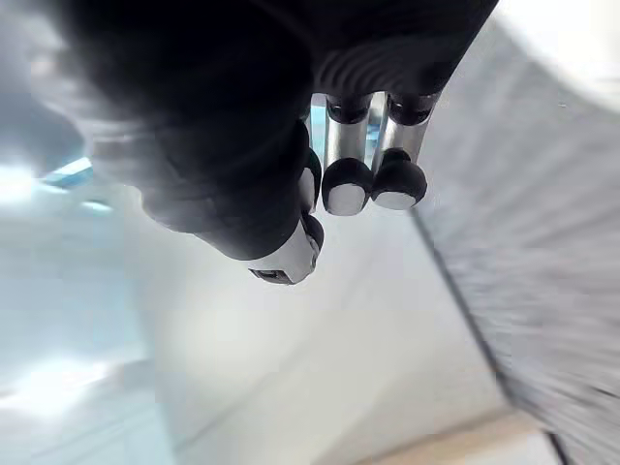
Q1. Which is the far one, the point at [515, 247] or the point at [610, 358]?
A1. I'd go with the point at [515, 247].

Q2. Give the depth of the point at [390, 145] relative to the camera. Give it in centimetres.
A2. Depth: 13.6 cm.

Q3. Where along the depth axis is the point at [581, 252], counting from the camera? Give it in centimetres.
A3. Roughly 93.2 cm from the viewpoint.

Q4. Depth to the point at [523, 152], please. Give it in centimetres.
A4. Somewhere near 101.3 cm.

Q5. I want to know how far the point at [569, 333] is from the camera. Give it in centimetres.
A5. Around 111.0 cm.

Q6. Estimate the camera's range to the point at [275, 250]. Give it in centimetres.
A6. About 10.1 cm.

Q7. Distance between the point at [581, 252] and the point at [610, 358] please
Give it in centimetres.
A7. It's about 39.3 cm.

